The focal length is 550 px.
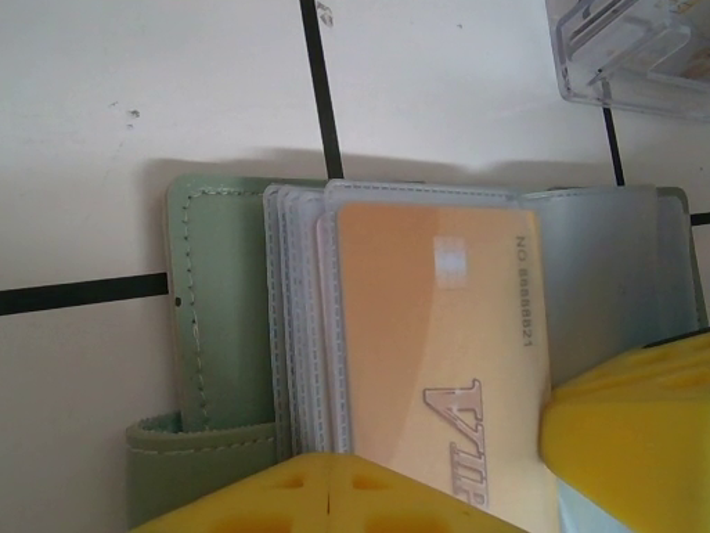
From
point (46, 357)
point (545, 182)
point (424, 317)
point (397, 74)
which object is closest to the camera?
point (46, 357)

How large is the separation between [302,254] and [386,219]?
1.9 centimetres

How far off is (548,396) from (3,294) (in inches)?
4.40

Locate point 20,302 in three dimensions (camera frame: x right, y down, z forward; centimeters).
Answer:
(-5.4, 0.6, 8.5)

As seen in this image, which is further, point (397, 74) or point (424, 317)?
point (397, 74)

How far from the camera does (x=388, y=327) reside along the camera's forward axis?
0.103 meters

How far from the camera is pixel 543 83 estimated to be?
159 mm

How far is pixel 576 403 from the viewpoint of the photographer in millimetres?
116

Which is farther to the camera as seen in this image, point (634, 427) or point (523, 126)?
point (523, 126)

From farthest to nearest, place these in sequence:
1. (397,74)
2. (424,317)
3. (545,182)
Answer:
(545,182), (397,74), (424,317)

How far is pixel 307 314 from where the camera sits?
0.097 meters

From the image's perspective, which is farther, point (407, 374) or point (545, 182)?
point (545, 182)

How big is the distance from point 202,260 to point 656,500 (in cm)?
9.3

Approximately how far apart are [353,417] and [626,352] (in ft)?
0.281

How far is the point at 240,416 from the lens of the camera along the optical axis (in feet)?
0.314

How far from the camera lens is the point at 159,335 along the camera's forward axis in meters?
0.095

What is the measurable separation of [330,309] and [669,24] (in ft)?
0.393

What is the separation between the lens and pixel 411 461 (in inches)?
4.04

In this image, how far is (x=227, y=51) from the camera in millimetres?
110

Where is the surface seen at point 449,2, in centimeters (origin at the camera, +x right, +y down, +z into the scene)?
(2.4, -6.8, 14.4)

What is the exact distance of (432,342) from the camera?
0.109 meters

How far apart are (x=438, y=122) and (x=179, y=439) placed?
0.094 meters

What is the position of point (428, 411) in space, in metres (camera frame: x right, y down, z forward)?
(0.014, 0.028, 0.106)
